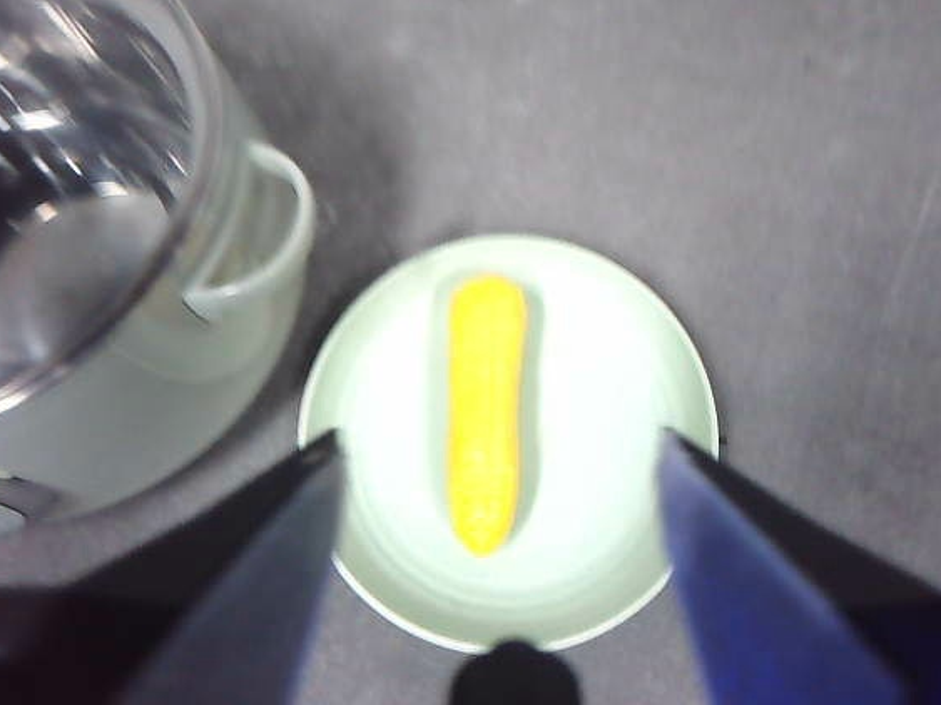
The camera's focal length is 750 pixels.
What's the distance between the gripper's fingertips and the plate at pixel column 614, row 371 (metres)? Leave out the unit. 0.263
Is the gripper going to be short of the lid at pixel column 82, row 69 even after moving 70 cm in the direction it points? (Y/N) N
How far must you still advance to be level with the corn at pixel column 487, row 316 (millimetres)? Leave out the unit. 225
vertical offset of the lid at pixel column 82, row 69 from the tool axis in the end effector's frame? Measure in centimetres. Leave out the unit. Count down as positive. -4.4
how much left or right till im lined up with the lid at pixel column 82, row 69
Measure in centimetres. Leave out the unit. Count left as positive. 21.2
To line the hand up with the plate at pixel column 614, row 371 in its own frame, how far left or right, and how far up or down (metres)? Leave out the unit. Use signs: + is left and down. (-0.058, 0.103)
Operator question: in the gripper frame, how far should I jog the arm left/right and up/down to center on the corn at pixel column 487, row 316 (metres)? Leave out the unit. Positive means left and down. (0.007, 0.067)
